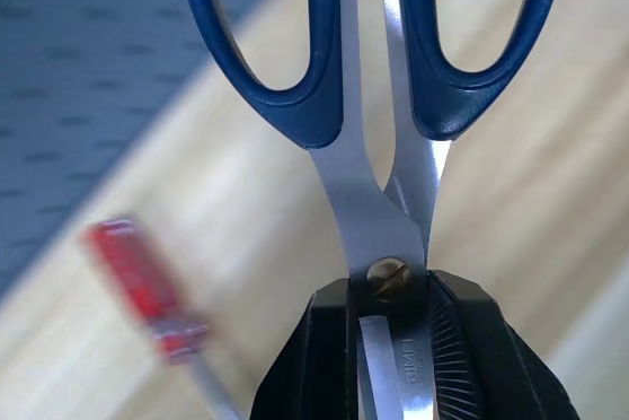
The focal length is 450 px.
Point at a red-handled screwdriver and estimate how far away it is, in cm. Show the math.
Position in the image: (142, 288)
Edges: (157, 344), (198, 316)
Span in the image = sqrt((198 - 157)^2 + (344 - 316)^2) = 50 px
True span ≈ 2.5 cm
Distance from the camera = focal length * true span / span in the image = 450 * 2.5 / 50 = 22.5 cm
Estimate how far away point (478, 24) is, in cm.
21.8
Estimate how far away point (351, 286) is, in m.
0.097
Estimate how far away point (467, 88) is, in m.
0.082
